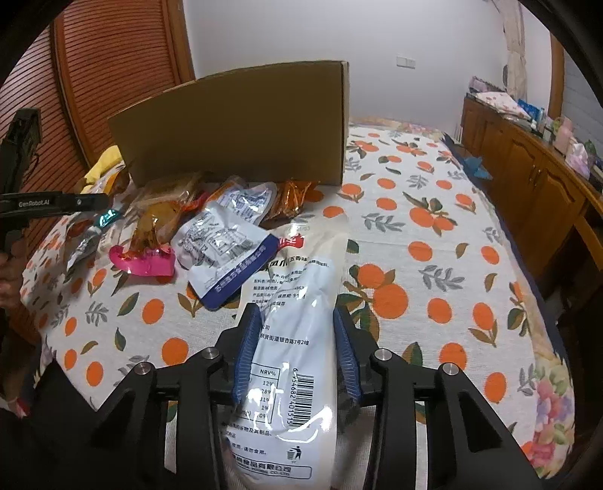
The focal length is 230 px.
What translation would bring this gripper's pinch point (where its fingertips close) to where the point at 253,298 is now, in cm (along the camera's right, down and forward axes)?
(-2.6, -0.7, 0.7)

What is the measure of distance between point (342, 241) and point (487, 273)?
0.416 feet

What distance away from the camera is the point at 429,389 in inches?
2.37

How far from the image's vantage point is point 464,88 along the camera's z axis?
4.170 feet

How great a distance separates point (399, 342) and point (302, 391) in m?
0.065

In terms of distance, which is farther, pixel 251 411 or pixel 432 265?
pixel 432 265

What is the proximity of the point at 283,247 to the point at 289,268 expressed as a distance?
2.1 centimetres

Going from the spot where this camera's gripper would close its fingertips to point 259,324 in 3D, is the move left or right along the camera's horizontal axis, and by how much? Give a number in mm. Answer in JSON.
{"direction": "left", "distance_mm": 19}

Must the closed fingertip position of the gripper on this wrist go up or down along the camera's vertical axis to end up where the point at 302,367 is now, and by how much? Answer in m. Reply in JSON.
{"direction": "down", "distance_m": 0.018}

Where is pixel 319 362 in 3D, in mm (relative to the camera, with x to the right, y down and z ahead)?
(12, 53, 100)

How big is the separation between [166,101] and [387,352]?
27.8cm

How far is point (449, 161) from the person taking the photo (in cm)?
26.3

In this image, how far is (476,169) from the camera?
127.4 centimetres

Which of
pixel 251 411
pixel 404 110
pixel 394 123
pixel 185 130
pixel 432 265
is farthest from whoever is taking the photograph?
pixel 404 110

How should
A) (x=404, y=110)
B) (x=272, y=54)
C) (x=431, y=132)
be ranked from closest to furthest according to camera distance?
1. (x=431, y=132)
2. (x=272, y=54)
3. (x=404, y=110)

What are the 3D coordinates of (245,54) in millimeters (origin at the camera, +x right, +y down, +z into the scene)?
(-443, -1749, 1499)

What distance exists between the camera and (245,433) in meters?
0.077

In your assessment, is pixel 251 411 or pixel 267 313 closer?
pixel 251 411

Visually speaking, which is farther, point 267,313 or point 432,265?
point 432,265

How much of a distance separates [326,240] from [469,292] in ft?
0.375

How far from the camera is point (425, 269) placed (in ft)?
0.495

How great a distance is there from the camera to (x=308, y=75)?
15.0 cm

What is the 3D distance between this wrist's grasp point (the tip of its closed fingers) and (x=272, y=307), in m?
0.019

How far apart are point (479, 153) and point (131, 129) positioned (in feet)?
6.900

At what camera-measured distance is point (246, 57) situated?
4.988 ft

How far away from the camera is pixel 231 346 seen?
85 millimetres

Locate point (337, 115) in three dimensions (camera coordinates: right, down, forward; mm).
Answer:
(37, -115, 174)
